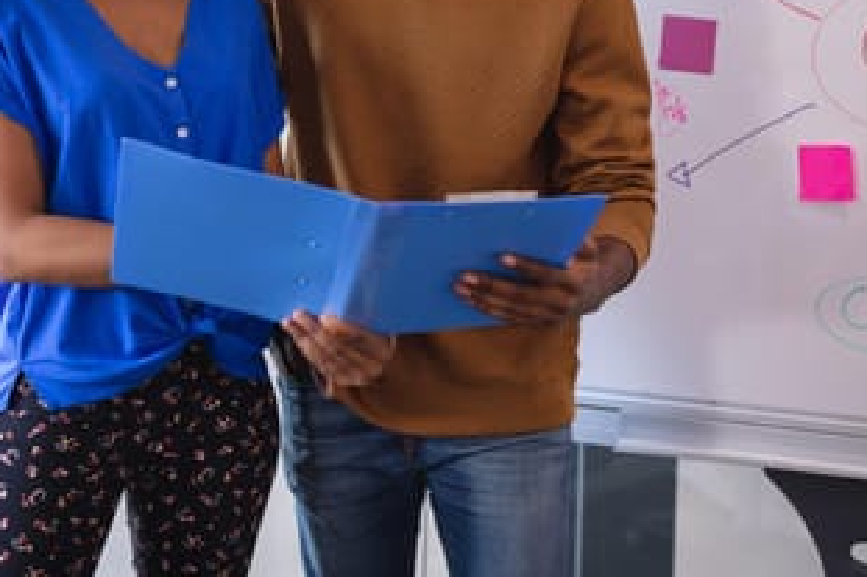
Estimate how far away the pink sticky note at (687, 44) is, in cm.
240.4
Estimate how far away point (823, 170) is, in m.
2.344
